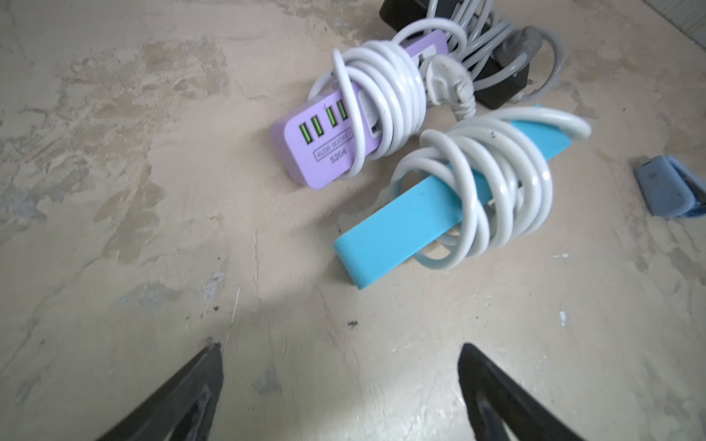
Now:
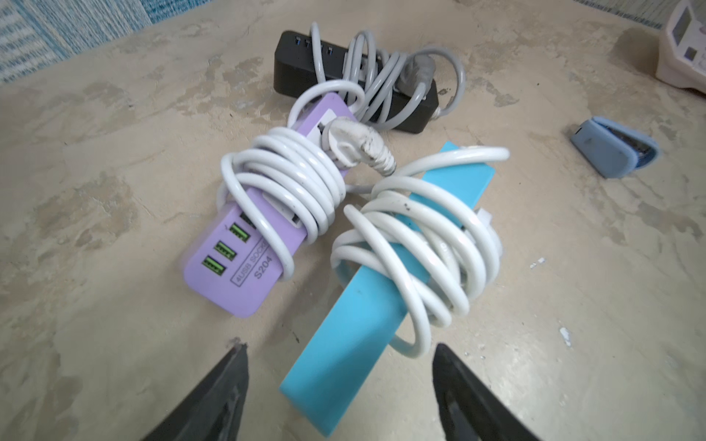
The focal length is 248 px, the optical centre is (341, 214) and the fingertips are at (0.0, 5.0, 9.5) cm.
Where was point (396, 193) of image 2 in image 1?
[481, 127]
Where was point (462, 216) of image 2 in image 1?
[536, 161]
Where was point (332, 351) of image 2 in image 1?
[388, 228]
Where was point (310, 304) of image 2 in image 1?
[357, 209]
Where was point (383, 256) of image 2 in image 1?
[458, 170]
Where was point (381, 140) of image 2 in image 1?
[472, 89]
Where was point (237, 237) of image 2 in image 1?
[329, 120]
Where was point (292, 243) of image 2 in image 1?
[367, 146]
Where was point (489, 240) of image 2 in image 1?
[550, 194]
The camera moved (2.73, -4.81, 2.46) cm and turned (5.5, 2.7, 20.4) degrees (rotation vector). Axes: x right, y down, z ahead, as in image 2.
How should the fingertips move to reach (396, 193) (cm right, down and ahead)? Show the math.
Same point in image 1: (481, 127)
Lens distortion: small
Corrected for the turn = (481, 127) rotated by (-5.5, -2.7, -20.4) degrees = (429, 116)
Disparity in y = 116 - 193 = -77 px
Pixels from centre = 116 - 214 = -98 px
Depth = (focal length * move down - pixels from centre * move ahead) / disparity = (248 * (-4.81) - (-98) * 2.46) / (-77) = (-1192.88 - (-241.08)) / (-77) = -951.8 / (-77) = 12.4 cm
Right of the camera = (x - centre x) * depth / focal length = (396 - 341) * 12.4 / 248 = 2.8 cm
Down from the camera = (y - centre y) * depth / focal length = (193 - 214) * 12.4 / 248 = -1.1 cm
From the fingertips = (right, down, depth) - fingertips = (2.8, -1.1, 12.4) - (0.0, 5.0, 9.5) = (2.8, -6.1, 2.9) cm
Between the fingers? no
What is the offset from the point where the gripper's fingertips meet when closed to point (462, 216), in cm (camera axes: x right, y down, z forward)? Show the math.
Same point in image 1: (536, 161)
Lens distortion: small
Corrected for the turn = (536, 161) rotated by (-5.5, -2.7, -20.4) degrees = (489, 128)
Disparity in y = 128 - 216 = -88 px
Pixels from centre = 128 - 214 = -86 px
Depth = (focal length * move down - pixels from centre * move ahead) / disparity = (248 * (-4.81) - (-86) * 2.46) / (-88) = (-1192.88 - (-211.56)) / (-88) = -981.32 / (-88) = 11.2 cm
Right of the camera = (x - centre x) * depth / focal length = (462 - 341) * 11.2 / 248 = 5.5 cm
Down from the camera = (y - centre y) * depth / focal length = (216 - 214) * 11.2 / 248 = 0.1 cm
From the fingertips = (right, down, depth) - fingertips = (5.5, 0.1, 11.2) - (0.0, 5.0, 9.5) = (5.5, -4.9, 1.7) cm
Between the fingers? no
